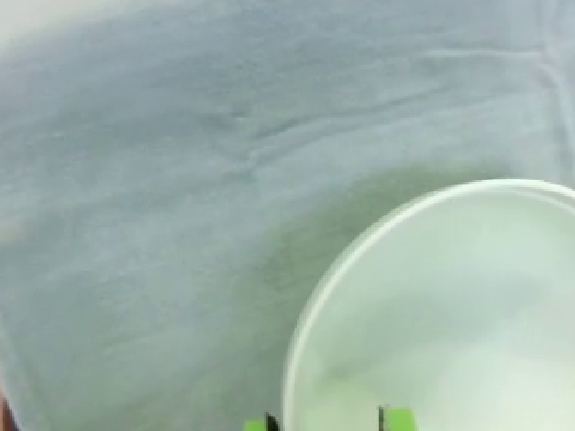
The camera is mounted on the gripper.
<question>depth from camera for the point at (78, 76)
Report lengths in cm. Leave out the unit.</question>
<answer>16.2</answer>
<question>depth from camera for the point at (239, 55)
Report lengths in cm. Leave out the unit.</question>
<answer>17.4</answer>
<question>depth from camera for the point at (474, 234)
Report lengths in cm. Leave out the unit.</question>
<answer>17.4</answer>
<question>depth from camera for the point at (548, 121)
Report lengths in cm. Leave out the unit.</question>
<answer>20.7</answer>
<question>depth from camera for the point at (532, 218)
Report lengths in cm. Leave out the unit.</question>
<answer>17.0</answer>
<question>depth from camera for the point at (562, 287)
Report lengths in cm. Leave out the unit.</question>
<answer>17.4</answer>
